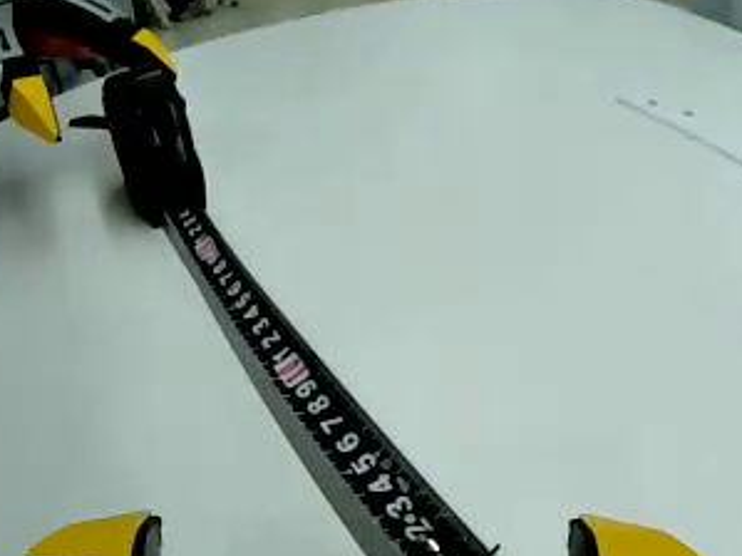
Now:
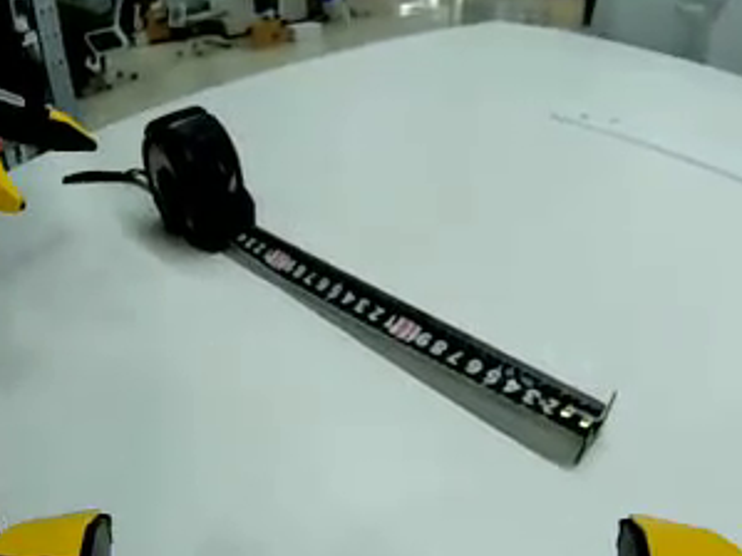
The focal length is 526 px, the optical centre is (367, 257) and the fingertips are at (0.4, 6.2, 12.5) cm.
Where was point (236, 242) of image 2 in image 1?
[176, 219]
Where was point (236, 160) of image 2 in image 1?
[187, 128]
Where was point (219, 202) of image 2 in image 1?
[165, 173]
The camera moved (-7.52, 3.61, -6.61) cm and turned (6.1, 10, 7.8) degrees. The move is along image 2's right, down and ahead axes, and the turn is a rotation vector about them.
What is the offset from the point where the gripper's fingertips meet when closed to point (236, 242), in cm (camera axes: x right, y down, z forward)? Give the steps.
In image 1: (176, 219)
Lens distortion: small
With the camera's turn undone = (176, 219) rotated by (-6.1, -10, -7.8) degrees = (64, 309)
Parallax in x = 64 - 236 = -172 px
Pixels from centre = 64 - 367 = -303 px
Depth = (focal length * move right - pixels from centre * move ahead) / parallax = (526 * (-7.52) - (-303) * (-6.61)) / (-172) = (-3955.52 - 2002.83) / (-172) = -5958.35 / (-172) = 34.6 cm
Right of the camera ≈ -8.8 cm
Down from the camera ≈ -1.1 cm
Offset = (right, down, depth) - fingertips = (-8.8, -1.1, 34.6) - (0.4, 6.2, 12.5) = (-9.2, -7.3, 22.1) cm
Would closing now pinch that exact spot? no
